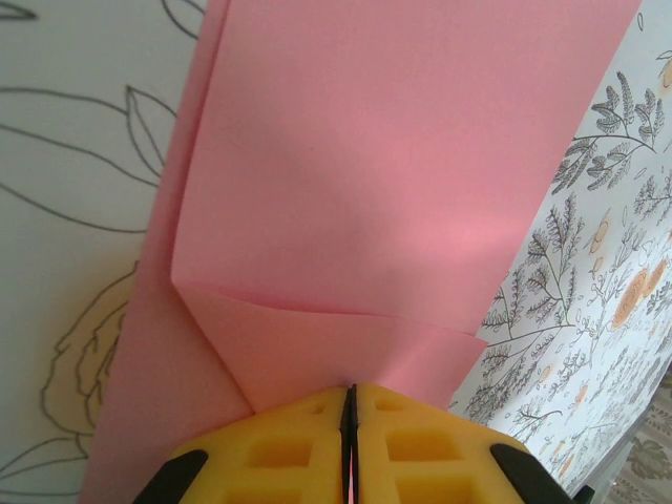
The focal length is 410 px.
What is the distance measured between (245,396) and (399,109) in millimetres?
58

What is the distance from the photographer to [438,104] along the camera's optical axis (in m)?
0.077

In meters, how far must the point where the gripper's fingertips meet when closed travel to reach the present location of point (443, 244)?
0.043

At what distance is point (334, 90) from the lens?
0.203 ft

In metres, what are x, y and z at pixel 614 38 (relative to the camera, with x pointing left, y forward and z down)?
(-0.074, 0.109, -0.058)

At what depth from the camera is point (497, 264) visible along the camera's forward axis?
0.379ft

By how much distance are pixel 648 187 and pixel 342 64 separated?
179 millimetres

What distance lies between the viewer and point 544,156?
0.110 meters

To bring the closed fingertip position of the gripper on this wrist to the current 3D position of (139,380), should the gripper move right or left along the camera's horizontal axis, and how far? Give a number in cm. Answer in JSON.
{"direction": "left", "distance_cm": 3.1}

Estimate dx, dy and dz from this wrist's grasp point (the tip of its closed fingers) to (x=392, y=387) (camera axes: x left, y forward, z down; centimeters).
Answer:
(-1.2, 1.0, 0.0)

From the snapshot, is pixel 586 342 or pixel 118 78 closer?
pixel 118 78

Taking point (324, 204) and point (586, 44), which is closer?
point (324, 204)

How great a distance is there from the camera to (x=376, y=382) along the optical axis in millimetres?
99

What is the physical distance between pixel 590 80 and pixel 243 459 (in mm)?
123

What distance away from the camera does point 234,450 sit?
0.207 ft

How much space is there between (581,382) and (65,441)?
0.868ft

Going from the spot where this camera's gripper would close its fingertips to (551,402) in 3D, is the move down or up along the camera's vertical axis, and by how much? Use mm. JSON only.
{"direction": "down", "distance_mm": 45}

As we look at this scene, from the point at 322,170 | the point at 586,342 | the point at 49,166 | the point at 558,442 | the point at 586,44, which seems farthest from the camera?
the point at 558,442

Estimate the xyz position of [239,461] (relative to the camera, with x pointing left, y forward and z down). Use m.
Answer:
(0.015, 0.061, 0.031)

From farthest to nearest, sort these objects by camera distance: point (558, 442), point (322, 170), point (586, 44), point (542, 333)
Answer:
point (558, 442), point (542, 333), point (586, 44), point (322, 170)

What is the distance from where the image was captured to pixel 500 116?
0.091 meters

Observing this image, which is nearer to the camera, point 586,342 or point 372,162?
point 372,162

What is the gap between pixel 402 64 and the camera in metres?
0.068

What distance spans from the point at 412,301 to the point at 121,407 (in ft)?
0.206

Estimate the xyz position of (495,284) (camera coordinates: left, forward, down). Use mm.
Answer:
(-45, 119, 9)

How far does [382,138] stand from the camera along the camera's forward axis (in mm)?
72
